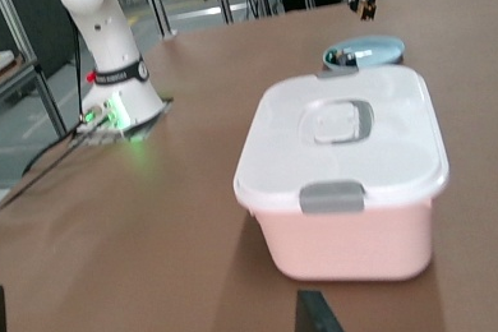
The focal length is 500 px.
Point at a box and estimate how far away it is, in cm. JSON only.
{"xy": [346, 150], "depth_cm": 59.9}
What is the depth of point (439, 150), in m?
0.550
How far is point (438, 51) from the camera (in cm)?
111.2
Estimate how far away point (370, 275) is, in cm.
59.2
